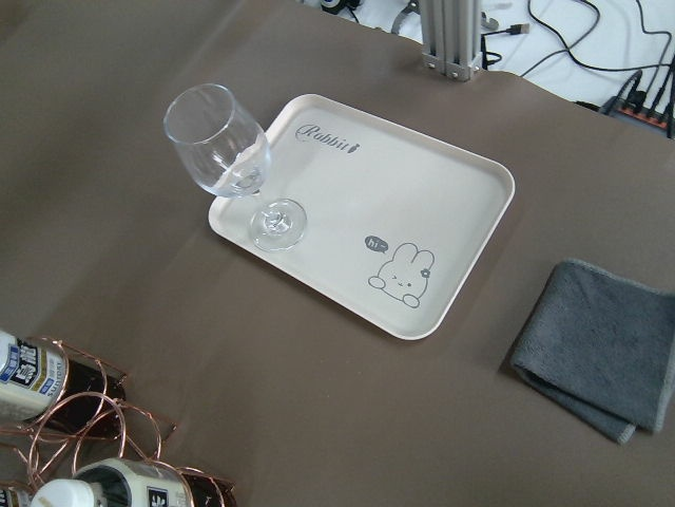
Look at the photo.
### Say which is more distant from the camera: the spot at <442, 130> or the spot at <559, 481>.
The spot at <442, 130>

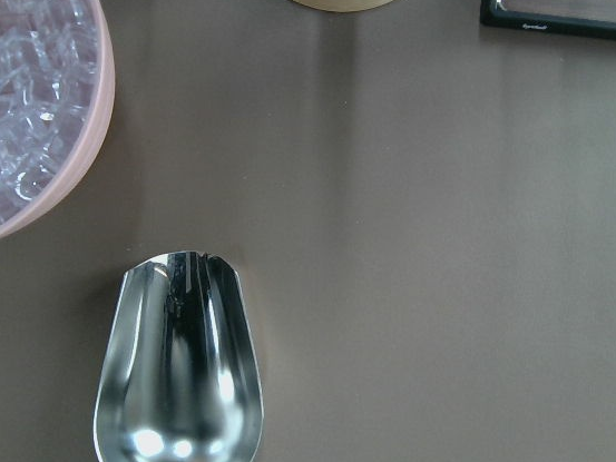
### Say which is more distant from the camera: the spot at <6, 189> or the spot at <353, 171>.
The spot at <353, 171>

